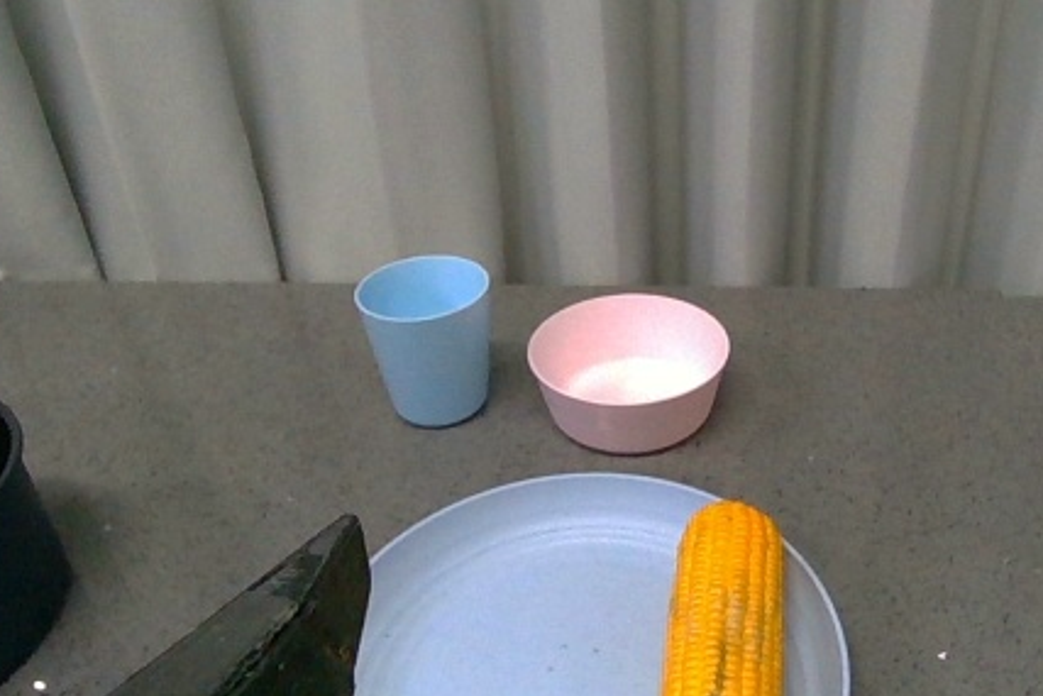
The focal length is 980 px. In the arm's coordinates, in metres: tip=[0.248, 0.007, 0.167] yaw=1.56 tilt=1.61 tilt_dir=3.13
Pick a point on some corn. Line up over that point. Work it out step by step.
Corn: pixel (716, 680)
Where the gripper would land: below the image
Offset right in the image ~ 0.004 m
Offset up in the image ~ 0.185 m
Image right, in the arm's axes = (cos(yaw), sin(yaw)) = (cos(1.56), sin(1.56)) = (0.011, 1.000)
Image up, in the arm's axes = (-sin(yaw), cos(yaw)) = (-1.000, 0.011)
Move = offset right * image right + offset up * image up = 0.004 * (0.011, 1.000) + 0.185 * (-1.000, 0.011) = (-0.185, 0.006) m
Goal = tip + move = (0.248, 0.007) + (-0.185, 0.006) = (0.063, 0.013) m
Distance to move = sqrt((-0.185)**2 + 0.006**2) = 0.185 m
Lined up before the move (within 0.02 m)? 0.185 >= 0.02, so no
